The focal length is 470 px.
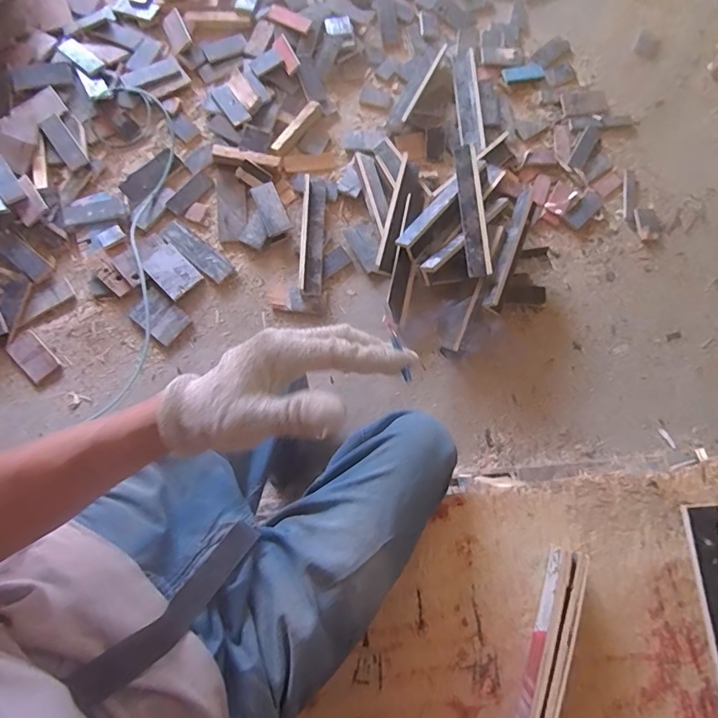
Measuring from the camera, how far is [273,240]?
4.758ft

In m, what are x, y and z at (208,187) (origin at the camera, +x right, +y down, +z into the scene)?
(-0.485, -0.553, 1.512)

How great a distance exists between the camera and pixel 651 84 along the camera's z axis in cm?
158.4

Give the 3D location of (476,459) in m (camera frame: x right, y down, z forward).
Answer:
(0.325, 0.279, 1.293)

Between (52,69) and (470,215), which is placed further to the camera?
(52,69)

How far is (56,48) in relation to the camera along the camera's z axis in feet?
5.20

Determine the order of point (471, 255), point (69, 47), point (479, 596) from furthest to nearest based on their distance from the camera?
point (69, 47) → point (471, 255) → point (479, 596)

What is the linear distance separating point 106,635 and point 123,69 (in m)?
1.79

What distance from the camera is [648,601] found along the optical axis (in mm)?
604

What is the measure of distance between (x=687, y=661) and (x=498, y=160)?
53.61 inches

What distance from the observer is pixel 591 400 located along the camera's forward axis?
1.33m

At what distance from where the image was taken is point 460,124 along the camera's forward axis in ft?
5.04

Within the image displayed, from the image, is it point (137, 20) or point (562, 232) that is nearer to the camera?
point (562, 232)

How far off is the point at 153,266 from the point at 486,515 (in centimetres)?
123.2

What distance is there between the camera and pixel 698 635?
59.1cm

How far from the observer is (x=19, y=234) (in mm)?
1467

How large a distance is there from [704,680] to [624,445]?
794 mm

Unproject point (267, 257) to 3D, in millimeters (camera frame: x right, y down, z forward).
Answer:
(-283, -315, 1449)

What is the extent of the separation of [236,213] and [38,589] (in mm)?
1288

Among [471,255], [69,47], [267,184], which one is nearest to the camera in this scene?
[471,255]

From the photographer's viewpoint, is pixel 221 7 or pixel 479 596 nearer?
pixel 479 596

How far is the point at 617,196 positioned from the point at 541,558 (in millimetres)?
1293

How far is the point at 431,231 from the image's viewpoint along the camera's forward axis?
137.4 centimetres
